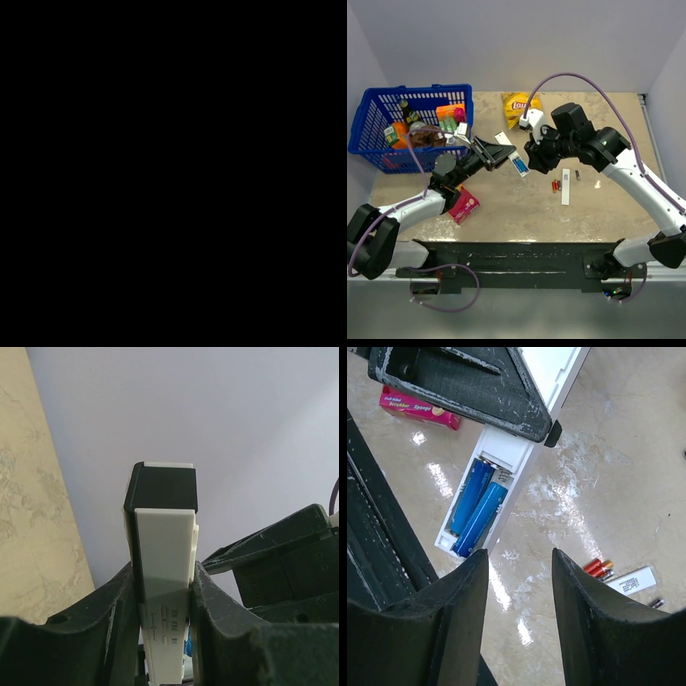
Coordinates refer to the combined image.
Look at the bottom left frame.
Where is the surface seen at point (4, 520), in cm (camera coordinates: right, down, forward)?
(-26.2, 0.6, 44.5)

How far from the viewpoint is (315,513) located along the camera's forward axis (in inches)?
7.94

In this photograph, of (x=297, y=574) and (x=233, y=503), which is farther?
(x=233, y=503)

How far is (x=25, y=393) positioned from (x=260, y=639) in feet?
2.383

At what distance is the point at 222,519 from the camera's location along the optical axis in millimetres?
749

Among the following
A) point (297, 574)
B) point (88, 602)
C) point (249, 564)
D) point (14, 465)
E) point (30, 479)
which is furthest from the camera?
point (30, 479)

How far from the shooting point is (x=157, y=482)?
9.4 cm

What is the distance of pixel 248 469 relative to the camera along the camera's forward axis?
2.391ft

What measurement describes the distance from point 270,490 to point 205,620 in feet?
2.363

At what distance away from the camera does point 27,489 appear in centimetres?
53.4

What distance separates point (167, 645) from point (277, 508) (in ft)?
2.199

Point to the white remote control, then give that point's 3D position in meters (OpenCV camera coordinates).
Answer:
(163,552), at (-0.002, 0.012, 0.095)

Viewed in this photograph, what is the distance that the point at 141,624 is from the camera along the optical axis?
12.8 centimetres

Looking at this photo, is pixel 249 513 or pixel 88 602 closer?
pixel 88 602

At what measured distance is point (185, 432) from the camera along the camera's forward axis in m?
0.726

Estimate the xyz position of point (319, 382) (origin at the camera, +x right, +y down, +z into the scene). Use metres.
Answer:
(0.389, -0.349, 0.692)

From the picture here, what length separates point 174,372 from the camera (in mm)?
712

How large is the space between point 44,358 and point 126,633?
0.829 metres
